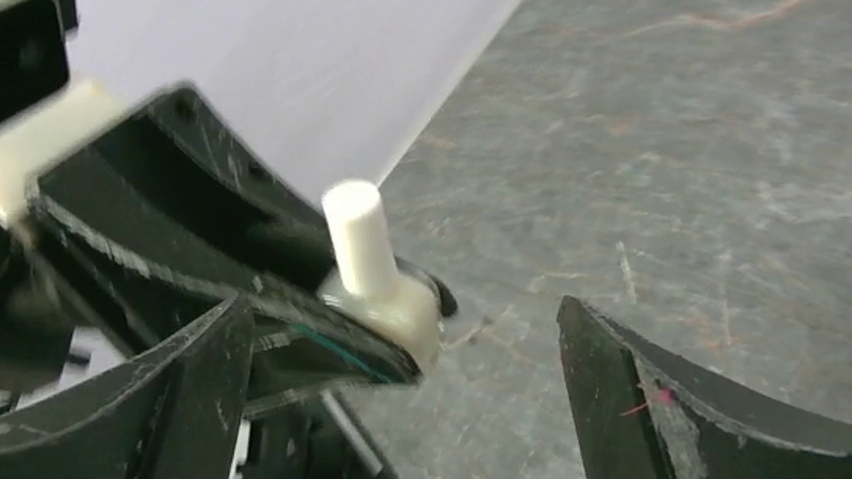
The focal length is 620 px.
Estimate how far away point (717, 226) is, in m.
0.561
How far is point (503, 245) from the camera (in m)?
0.694
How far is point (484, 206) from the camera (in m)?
0.734
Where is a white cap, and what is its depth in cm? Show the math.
Position in the image: (352, 204)
Edges: (347, 180), (373, 297)
Size in the image = sqrt((373 - 347)^2 + (297 - 180)^2) = 120 px
Actual size ≈ 3.4 cm
Distance from the camera = focal length * actual size / size in the image = 620 * 3.4 / 120 = 17.6 cm
